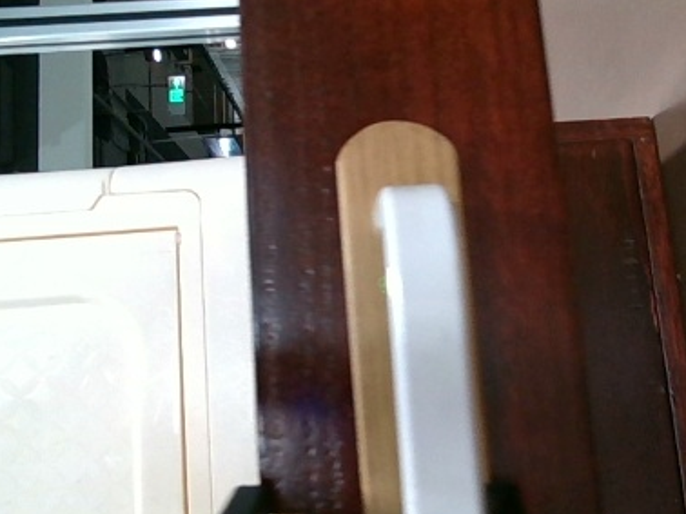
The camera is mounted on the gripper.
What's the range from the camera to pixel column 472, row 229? Estimated at 16.7 cm.
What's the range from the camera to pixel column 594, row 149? Estimated at 34.8 cm.
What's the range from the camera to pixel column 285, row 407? Estimated at 16.1 cm.
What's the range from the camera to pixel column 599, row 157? Estimated at 34.7 cm.
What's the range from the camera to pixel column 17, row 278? Estimated at 36.1 cm.
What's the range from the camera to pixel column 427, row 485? Estimated at 13.0 cm.
